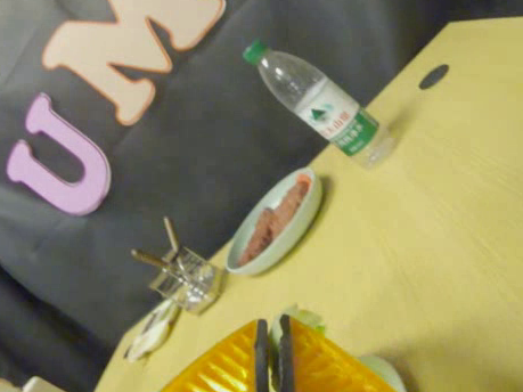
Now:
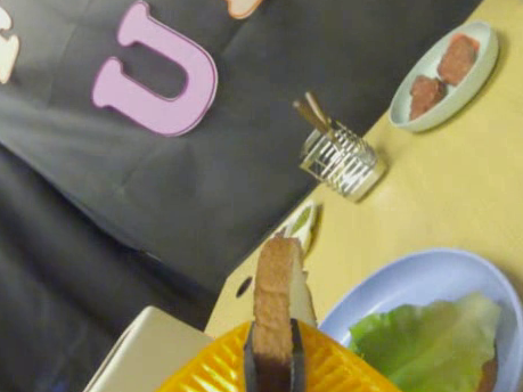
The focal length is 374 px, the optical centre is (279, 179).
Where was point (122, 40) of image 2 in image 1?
[29, 127]
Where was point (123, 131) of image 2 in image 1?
[34, 204]
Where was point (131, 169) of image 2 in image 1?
[41, 237]
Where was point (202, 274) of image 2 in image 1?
[102, 330]
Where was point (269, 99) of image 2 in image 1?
[154, 194]
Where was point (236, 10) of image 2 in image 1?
[123, 116]
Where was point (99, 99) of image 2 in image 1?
[13, 174]
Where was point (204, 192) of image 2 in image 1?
[101, 264]
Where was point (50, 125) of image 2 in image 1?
out of view
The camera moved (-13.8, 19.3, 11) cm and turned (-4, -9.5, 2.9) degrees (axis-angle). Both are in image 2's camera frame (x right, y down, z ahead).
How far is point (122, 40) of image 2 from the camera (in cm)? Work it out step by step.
Same point in image 1: (29, 127)
Lens distortion: too large to triangulate
Estimated depth ≈ 80.2 cm
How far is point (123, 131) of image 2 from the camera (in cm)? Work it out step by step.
Same point in image 1: (34, 204)
Lens distortion: too large to triangulate
Estimated depth ≈ 90.9 cm
